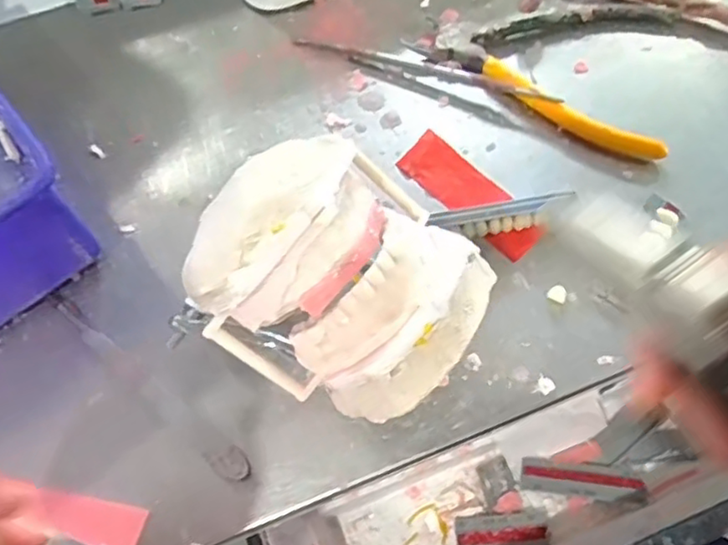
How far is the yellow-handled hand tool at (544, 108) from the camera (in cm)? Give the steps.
Opposite edges: (415, 42), (650, 162)
Physical size parallel to the image plane ≈ 14.0 cm
Apparent size = sqrt((650 - 415)^2 + (162 - 42)^2) = 264 px
Focal length ≈ 640 px
Depth = focal length * physical size / apparent size = 640 * 14.0 / 264 = 33.9 cm
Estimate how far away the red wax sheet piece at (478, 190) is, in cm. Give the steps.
Opposite edges: (411, 147), (532, 247)
Physical size parallel to the image plane ≈ 7.9 cm
Apparent size = sqrt((532 - 411)^2 + (247 - 147)^2) = 157 px
Depth = focal length * physical size / apparent size = 640 * 7.9 / 157 = 32.2 cm
